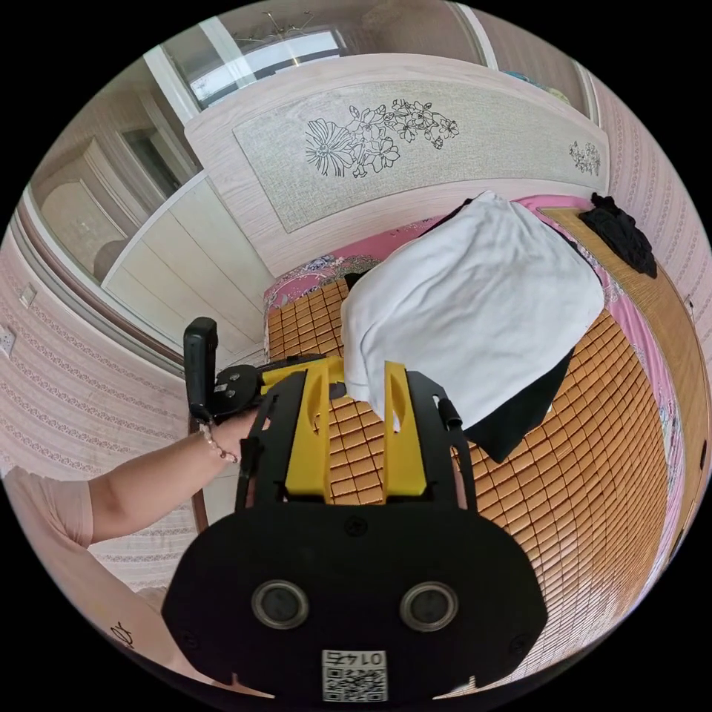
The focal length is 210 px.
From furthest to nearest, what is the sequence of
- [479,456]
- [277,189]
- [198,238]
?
1. [198,238]
2. [277,189]
3. [479,456]

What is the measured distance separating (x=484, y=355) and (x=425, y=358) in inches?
2.68

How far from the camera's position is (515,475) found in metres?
0.267

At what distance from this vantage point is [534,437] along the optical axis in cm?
28.3

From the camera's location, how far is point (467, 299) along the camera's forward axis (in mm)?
221

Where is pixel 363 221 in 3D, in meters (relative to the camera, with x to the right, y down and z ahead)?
(0.017, -0.462, 0.590)

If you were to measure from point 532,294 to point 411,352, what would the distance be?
0.172m

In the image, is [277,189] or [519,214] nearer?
[519,214]

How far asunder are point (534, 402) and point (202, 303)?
50.86 inches

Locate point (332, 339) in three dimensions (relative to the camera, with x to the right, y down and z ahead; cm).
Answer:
(-6.0, -5.2, 47.3)

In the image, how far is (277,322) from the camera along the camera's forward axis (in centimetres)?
56.5

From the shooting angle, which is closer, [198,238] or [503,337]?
[503,337]

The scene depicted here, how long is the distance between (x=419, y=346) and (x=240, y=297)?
3.304 ft

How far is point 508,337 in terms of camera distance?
19.6 centimetres

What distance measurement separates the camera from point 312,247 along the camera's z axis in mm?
637

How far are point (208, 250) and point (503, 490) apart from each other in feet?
3.893

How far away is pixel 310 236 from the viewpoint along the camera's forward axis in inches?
23.57

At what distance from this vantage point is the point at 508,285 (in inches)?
8.03

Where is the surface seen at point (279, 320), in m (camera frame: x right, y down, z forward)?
(-0.230, -0.119, 0.565)

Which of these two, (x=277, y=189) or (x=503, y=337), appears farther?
(x=277, y=189)

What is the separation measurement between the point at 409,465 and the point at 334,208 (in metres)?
0.696

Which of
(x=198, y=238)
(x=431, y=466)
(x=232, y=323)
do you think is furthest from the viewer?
(x=232, y=323)

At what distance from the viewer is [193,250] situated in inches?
24.66
